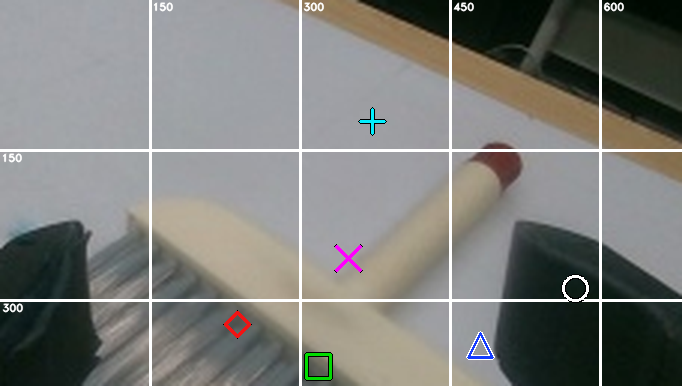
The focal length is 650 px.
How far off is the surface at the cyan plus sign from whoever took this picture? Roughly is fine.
36 centimetres
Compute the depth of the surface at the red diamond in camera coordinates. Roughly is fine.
21 centimetres
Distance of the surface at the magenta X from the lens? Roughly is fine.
27 centimetres
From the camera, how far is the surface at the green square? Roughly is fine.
20 centimetres
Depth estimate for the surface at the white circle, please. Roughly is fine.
9 centimetres
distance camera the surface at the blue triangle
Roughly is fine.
25 centimetres
